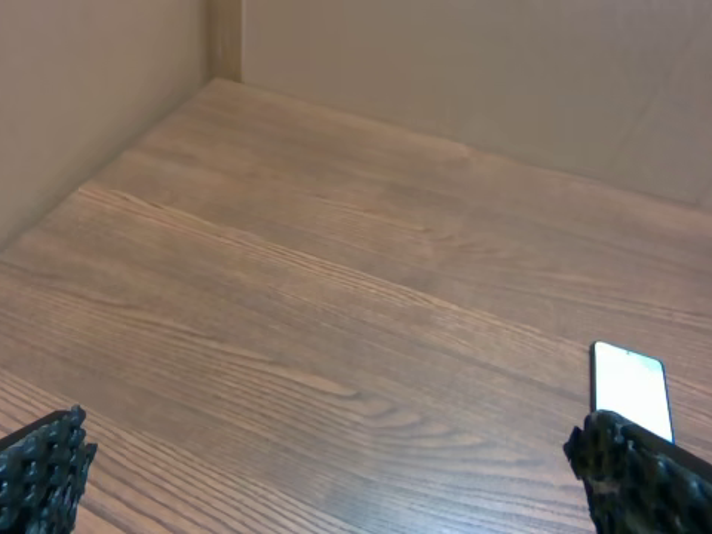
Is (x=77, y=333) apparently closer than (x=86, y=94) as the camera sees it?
Yes

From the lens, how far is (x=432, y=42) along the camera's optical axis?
76.8 cm

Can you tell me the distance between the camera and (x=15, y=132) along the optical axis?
1.738 ft

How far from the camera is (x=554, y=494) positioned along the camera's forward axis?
0.451 metres

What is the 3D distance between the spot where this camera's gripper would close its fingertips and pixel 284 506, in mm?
358

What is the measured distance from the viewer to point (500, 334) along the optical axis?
0.571 metres

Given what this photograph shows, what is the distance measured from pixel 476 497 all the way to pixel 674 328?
0.359 m

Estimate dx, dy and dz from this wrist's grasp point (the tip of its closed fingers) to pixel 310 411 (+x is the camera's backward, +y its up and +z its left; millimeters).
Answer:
(-373, -107, 36)

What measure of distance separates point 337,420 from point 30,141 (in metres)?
0.489

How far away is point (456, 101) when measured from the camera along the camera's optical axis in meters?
0.817

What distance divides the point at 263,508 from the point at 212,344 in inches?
6.85

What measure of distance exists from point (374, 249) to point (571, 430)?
0.991 feet

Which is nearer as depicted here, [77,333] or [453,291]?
[77,333]

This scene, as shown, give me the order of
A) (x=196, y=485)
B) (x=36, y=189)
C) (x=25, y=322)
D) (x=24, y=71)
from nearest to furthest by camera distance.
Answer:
(x=196, y=485) < (x=25, y=322) < (x=24, y=71) < (x=36, y=189)

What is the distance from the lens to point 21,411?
16.56 inches

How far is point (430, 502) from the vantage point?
0.428 meters

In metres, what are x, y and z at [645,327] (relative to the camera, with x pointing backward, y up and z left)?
(-0.613, -0.073, -0.352)

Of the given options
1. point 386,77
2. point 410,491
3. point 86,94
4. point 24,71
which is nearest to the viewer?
point 410,491

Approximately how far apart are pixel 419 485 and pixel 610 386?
0.251 m

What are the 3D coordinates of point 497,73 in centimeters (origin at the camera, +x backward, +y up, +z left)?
(-77.2, 30.3, -22.0)

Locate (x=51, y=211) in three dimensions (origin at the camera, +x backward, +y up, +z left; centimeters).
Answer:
(-60.2, 7.3, 40.1)

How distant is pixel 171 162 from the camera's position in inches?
27.79

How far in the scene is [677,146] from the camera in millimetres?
768

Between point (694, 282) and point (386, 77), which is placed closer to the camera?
point (694, 282)

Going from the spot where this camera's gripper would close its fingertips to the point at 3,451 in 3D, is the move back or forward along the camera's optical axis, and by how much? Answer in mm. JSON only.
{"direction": "back", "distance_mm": 24}

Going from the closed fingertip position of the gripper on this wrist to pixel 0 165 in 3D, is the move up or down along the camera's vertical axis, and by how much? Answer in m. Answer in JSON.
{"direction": "up", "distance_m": 0.151}

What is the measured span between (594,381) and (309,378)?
0.311 m
